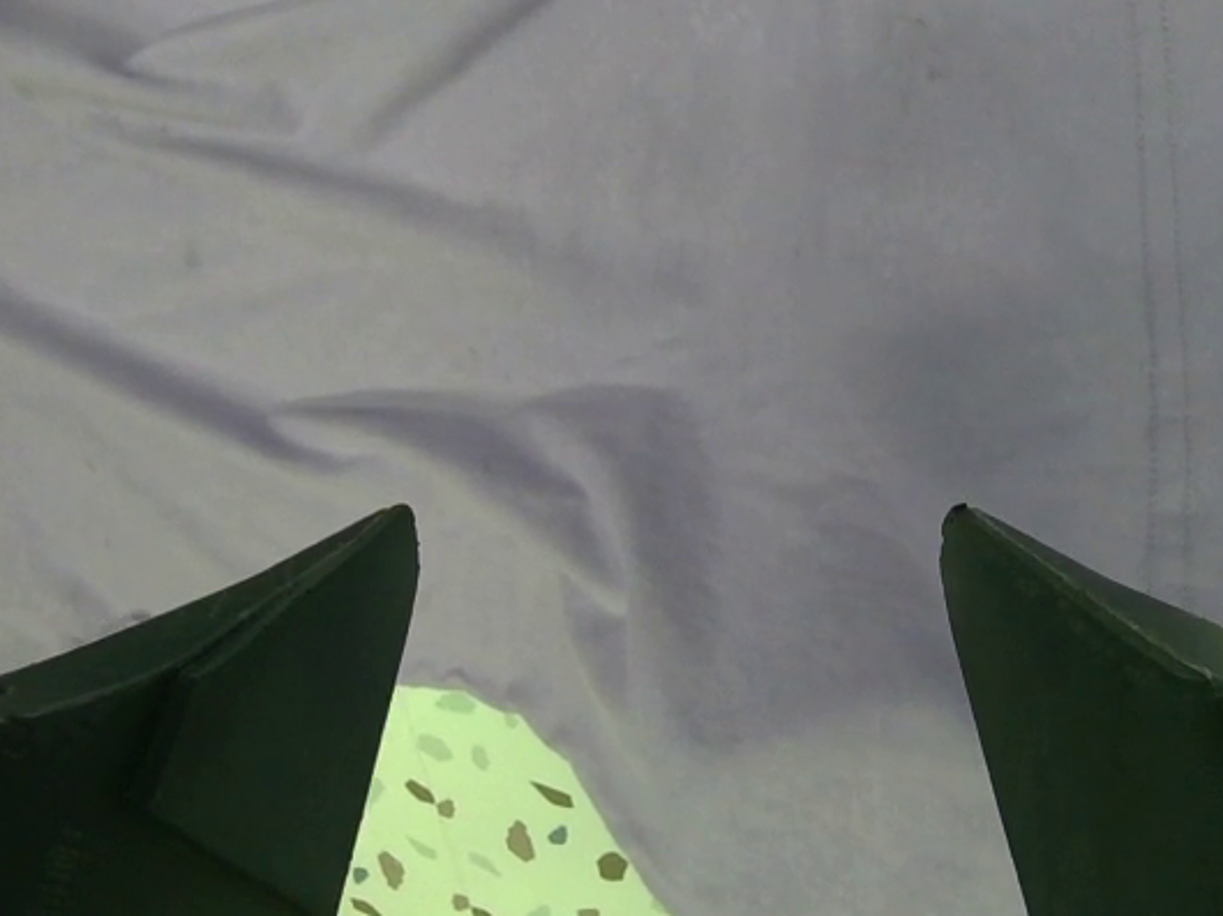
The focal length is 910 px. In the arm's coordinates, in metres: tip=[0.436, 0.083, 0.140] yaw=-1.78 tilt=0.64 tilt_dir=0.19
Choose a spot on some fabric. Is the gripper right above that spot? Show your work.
Fabric: at (670, 220)
Going straight down, the gripper lands at: (800, 363)
Offset right in the picture ~ -0.039 m
Offset up in the picture ~ 0.040 m
Picture right, in the arm's axes = (cos(yaw), sin(yaw)) = (cos(-1.78), sin(-1.78)) = (-0.208, -0.978)
Picture up, in the arm's axes = (-sin(yaw), cos(yaw)) = (0.978, -0.208)
Move = offset right * picture right + offset up * picture up = -0.039 * (-0.208, -0.978) + 0.040 * (0.978, -0.208) = (0.047, 0.030) m
Goal = tip + move = (0.436, 0.083) + (0.047, 0.030) = (0.483, 0.113) m
Distance to move = sqrt(0.047**2 + 0.030**2) = 0.056 m
Lined up (within 0.02 m)? 0.056 >= 0.02, so no
